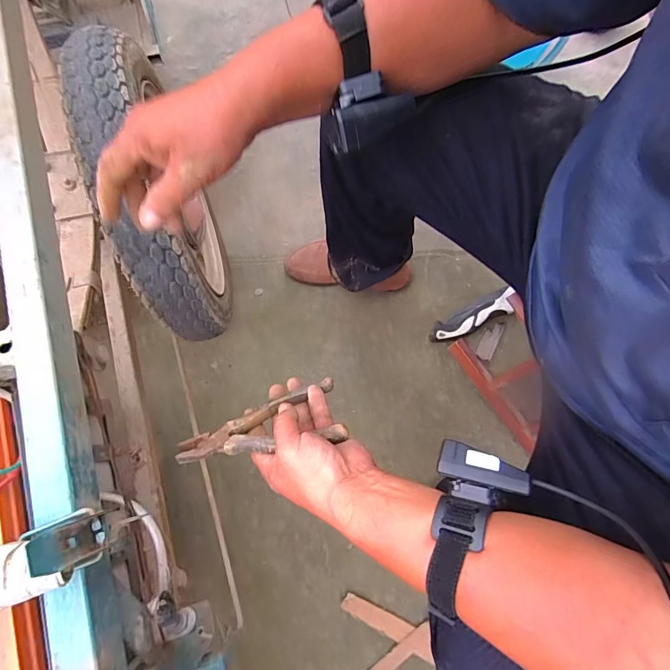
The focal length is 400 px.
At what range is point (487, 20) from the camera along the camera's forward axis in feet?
0.93

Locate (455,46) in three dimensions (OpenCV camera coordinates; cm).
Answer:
(9.0, -21.5, 29.6)

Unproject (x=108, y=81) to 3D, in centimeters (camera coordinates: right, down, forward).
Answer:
(-24.4, -27.3, 42.7)

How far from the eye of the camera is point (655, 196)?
0.646 ft

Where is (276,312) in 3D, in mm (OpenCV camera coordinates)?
(-119, -46, 803)

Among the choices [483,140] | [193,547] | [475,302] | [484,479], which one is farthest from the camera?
[475,302]

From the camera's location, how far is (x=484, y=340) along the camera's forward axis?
2.638ft

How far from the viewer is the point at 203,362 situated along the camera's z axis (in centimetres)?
78.5

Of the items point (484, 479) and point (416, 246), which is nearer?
point (484, 479)

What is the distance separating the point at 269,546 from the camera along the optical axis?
0.71 meters

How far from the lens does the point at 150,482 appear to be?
493mm

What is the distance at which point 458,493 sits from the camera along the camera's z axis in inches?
12.24

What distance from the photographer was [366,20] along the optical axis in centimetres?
27.5

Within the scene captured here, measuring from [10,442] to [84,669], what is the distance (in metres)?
0.18

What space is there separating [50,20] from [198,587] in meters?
0.96

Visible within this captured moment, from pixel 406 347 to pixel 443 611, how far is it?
22.02 inches

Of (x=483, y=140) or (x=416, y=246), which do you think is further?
(x=416, y=246)

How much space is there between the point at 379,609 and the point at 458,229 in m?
0.65

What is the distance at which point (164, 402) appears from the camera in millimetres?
766

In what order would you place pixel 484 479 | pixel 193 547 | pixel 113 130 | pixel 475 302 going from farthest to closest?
pixel 475 302 > pixel 193 547 > pixel 113 130 > pixel 484 479

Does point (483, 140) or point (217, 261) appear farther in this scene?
point (217, 261)

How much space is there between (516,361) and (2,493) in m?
0.77

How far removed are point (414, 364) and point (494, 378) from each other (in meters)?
0.15
